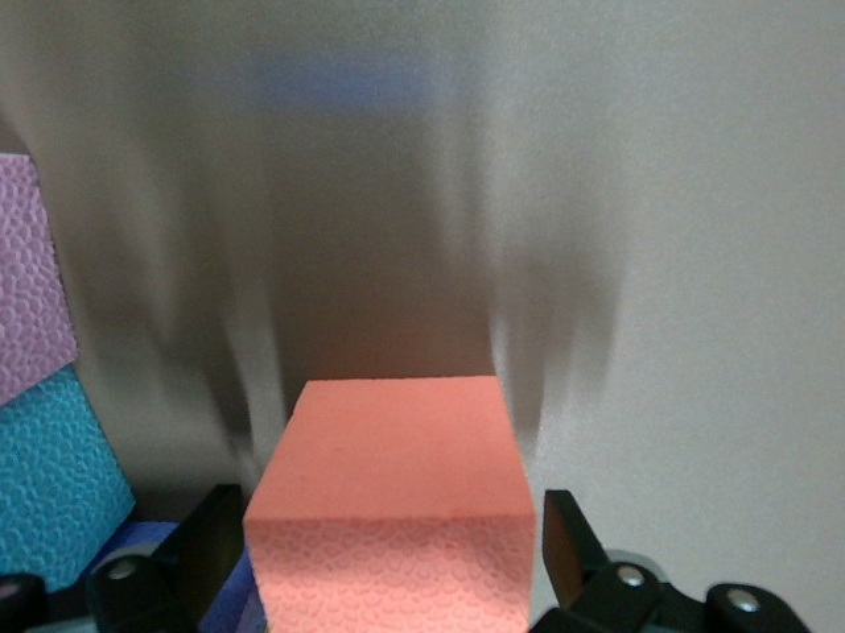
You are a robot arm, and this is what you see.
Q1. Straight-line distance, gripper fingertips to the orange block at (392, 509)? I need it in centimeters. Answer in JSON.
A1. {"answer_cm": 6.6}

